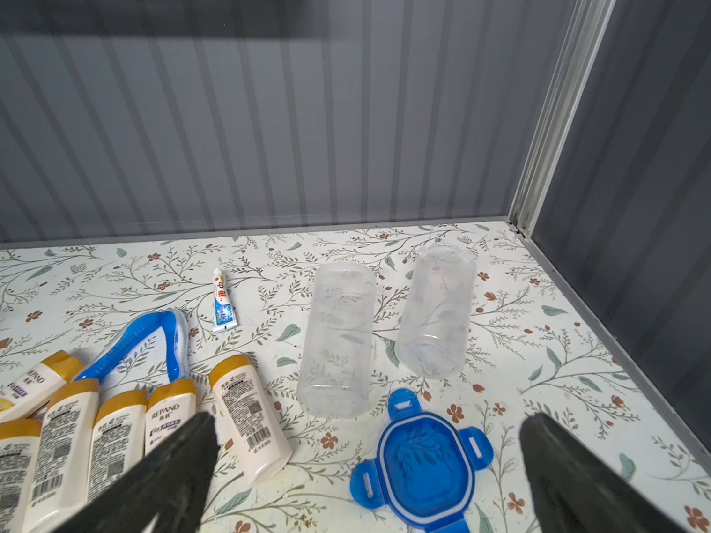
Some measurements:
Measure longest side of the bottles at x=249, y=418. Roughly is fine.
Probably 12 centimetres.
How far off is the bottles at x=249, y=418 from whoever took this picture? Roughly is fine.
The bottles at x=249, y=418 sits about 29 centimetres away.
